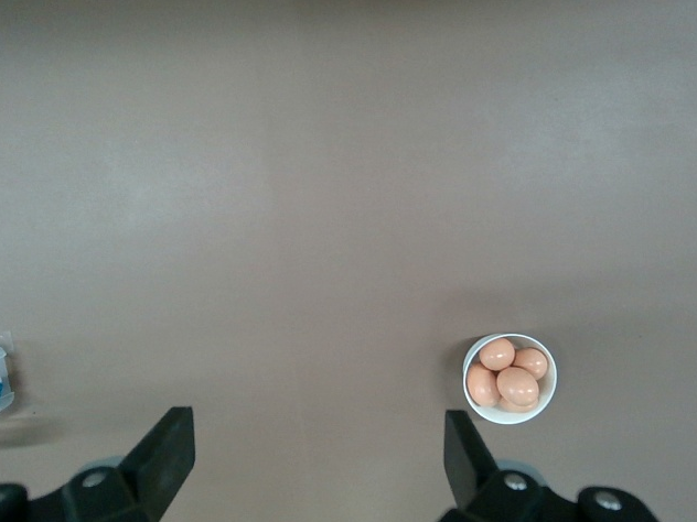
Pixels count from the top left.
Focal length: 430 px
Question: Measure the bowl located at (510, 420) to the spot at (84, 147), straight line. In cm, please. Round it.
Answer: 65 centimeters

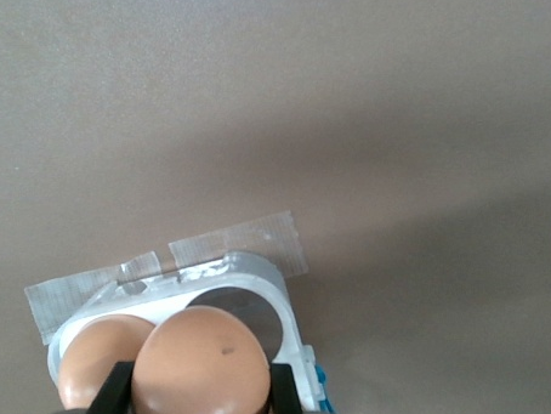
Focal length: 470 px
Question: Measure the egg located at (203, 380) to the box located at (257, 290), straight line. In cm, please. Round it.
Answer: 6 centimeters

